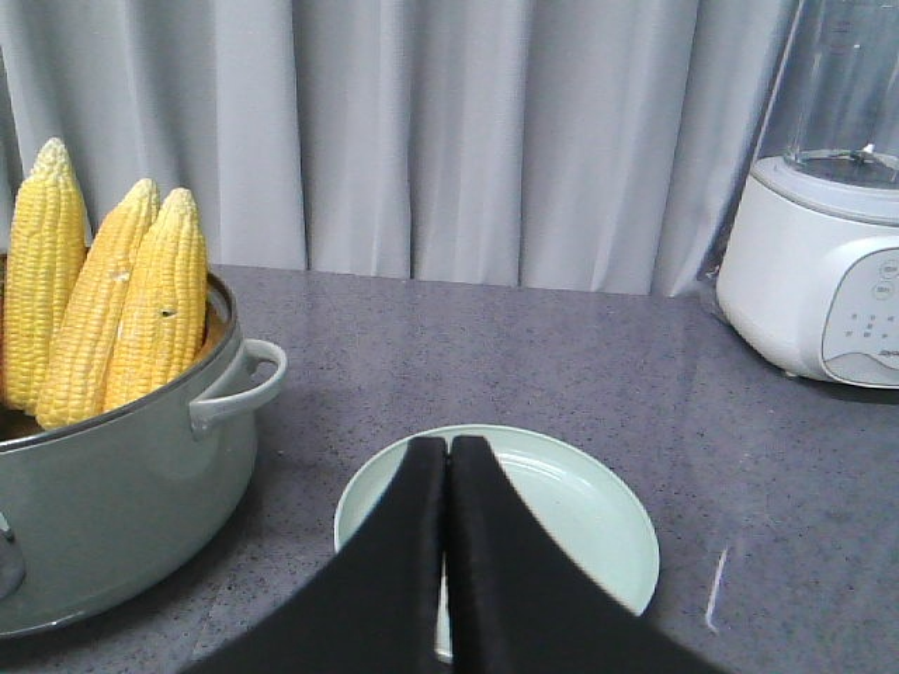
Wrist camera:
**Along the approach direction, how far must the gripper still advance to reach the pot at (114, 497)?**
19.2 cm

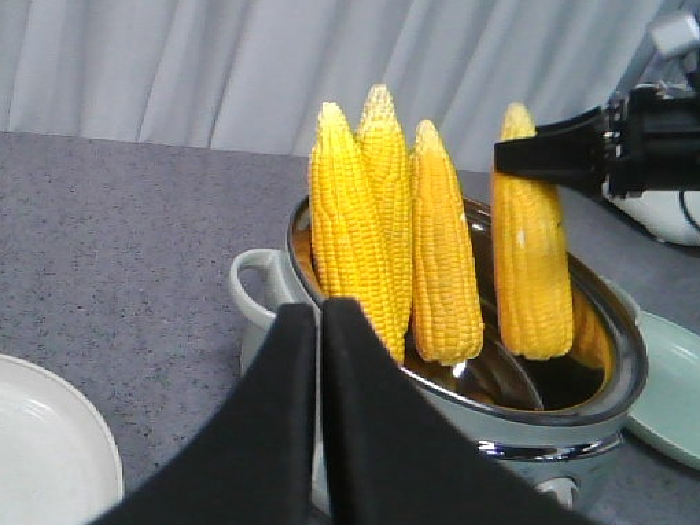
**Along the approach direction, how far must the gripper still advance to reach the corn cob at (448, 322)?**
29.2 cm

